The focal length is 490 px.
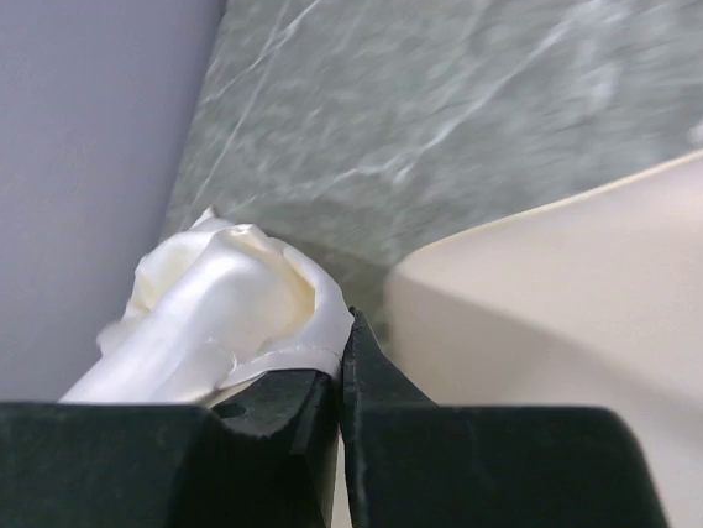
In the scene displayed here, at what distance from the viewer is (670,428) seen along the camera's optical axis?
237 mm

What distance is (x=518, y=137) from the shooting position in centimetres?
30.5

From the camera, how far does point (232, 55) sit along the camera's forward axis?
0.533 meters

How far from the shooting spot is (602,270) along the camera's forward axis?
0.265 m

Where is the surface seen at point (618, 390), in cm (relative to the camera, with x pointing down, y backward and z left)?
(6.7, -25.4, -14.2)

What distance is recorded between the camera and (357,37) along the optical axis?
0.409 m

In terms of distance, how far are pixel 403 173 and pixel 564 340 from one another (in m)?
0.164

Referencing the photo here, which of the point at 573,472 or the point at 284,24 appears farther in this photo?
the point at 284,24

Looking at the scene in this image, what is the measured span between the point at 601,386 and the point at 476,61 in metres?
0.224

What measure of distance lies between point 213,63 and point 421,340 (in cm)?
41.7

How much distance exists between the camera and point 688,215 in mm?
241

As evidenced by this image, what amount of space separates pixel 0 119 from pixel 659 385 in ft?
1.991

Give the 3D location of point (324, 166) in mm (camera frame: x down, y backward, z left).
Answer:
(-84, -419, 23)

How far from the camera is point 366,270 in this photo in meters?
0.376

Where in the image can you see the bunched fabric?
(224,313)

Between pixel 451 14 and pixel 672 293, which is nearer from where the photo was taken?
pixel 672 293

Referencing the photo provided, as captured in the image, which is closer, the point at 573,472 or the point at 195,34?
the point at 573,472

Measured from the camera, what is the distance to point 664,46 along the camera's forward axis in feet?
0.839
